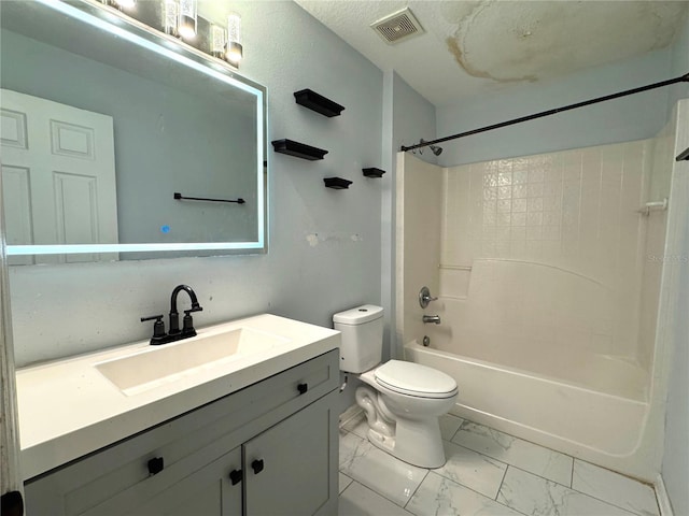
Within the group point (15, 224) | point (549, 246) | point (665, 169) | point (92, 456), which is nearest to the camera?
point (92, 456)

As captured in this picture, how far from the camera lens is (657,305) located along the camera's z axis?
1.66 meters

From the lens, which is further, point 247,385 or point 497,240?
point 497,240

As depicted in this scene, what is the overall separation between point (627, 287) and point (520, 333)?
0.75 metres

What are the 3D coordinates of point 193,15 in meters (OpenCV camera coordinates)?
(-0.56, -0.89, 1.18)

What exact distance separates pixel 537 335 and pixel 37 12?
122 inches

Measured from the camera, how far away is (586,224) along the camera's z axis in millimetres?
2297

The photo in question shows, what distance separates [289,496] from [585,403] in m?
1.63

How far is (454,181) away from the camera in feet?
9.34

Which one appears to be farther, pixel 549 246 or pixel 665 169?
pixel 549 246

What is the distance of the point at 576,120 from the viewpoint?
7.75ft

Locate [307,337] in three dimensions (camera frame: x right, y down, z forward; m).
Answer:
(-0.14, 0.29, 1.19)

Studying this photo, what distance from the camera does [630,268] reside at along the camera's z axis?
2141 mm

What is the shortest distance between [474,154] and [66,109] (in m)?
2.74

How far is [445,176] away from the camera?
2.89 meters

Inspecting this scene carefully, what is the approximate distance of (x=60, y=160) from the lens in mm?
962

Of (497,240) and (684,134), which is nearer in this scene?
(684,134)

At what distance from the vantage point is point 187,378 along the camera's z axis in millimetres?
828

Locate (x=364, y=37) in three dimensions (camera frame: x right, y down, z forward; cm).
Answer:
(12, -130, 188)

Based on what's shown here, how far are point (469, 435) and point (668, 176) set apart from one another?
1.84m

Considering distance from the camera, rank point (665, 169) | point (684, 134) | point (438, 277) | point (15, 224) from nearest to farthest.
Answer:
point (15, 224) → point (684, 134) → point (665, 169) → point (438, 277)

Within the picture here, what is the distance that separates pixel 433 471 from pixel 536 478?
1.66 ft

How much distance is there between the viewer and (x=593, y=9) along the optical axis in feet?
5.39
